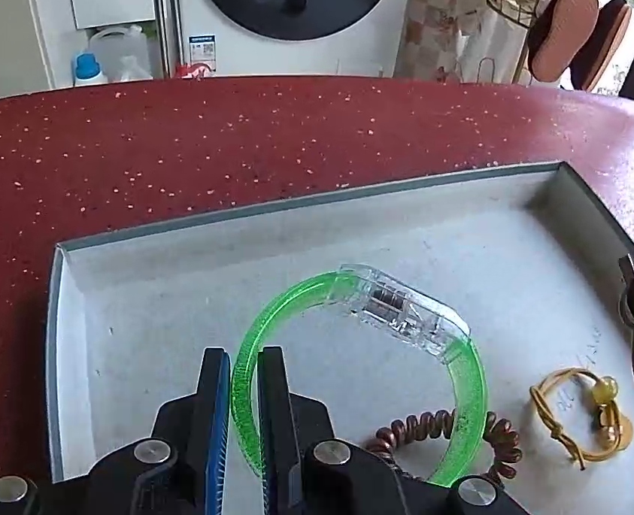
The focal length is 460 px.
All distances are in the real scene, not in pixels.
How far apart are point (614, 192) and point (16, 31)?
3.067ft

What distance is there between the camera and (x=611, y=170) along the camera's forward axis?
33.3 cm

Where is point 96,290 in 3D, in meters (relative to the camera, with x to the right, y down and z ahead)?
(-0.101, 0.016, 0.197)

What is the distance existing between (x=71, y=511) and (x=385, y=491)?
5.4 cm

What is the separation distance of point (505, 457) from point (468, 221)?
0.147 m

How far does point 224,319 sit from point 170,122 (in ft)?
0.545

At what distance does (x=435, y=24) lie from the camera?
46.93 inches

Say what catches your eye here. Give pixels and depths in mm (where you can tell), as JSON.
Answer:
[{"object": "green bangle", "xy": [462, 404]}, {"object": "grey tray", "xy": [89, 298], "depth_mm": 196}, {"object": "brown coil hair tie", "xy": [502, 441]}, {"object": "yellow cord bracelet", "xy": [577, 416]}]

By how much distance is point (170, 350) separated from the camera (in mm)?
190

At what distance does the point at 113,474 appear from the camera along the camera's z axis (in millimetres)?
68

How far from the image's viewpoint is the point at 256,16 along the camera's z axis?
3.400 feet

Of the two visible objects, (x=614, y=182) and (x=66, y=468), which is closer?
(x=66, y=468)

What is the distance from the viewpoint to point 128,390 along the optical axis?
176 millimetres

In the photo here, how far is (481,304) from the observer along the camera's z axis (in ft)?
0.741

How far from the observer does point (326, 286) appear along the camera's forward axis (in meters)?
0.142

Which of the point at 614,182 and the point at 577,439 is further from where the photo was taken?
the point at 614,182

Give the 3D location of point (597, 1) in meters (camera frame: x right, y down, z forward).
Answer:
(0.570, -0.479, 0.682)

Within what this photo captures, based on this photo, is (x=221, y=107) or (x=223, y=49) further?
(x=223, y=49)
